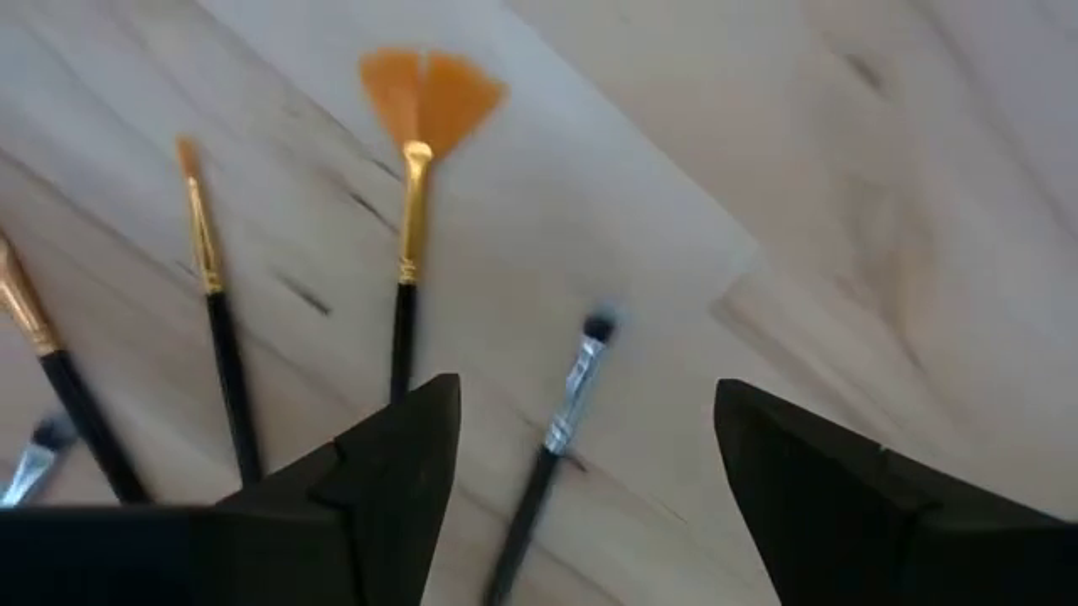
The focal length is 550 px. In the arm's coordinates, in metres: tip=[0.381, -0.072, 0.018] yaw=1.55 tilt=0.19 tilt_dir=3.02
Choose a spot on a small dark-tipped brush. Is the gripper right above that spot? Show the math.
Small dark-tipped brush: at (570, 401)
Where the gripper would land: (580, 359)
Offset right in the image ≈ -0.003 m
Offset up in the image ≈ -0.011 m
Image right, in the arm's axes = (cos(yaw), sin(yaw)) = (cos(1.55), sin(1.55)) = (0.021, 1.000)
Image up, in the arm's axes = (-sin(yaw), cos(yaw)) = (-1.000, 0.021)
Move = offset right × image right + offset up × image up = -0.003 × (0.021, 1.000) + (-0.011) × (-1.000, 0.021) = (0.011, -0.003) m
Target = tip + move = (0.381, -0.072) + (0.011, -0.003) = (0.392, -0.075) m
Length of the move = √(0.011² + (-0.003)²) = 0.011 m
Lined up (within 0.02 m)? 0.011 < 0.02, so yes
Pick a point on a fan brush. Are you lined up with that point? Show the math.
Fan brush: at (421, 116)
Where the gripper would land: (580, 359)
Offset right in the image ≈ -0.038 m
Offset up in the image ≈ 0.058 m
Image right, in the arm's axes = (cos(yaw), sin(yaw)) = (cos(1.55), sin(1.55)) = (0.021, 1.000)
Image up, in the arm's axes = (-sin(yaw), cos(yaw)) = (-1.000, 0.021)
Move = offset right × image right + offset up × image up = -0.038 × (0.021, 1.000) + 0.058 × (-1.000, 0.021) = (-0.059, -0.037) m
Target = tip + move = (0.381, -0.072) + (-0.059, -0.037) = (0.322, -0.109) m
Length of the move = √((-0.059)² + (-0.037)²) = 0.070 m
Lined up (within 0.02 m)? 0.070 ≥ 0.02, so no
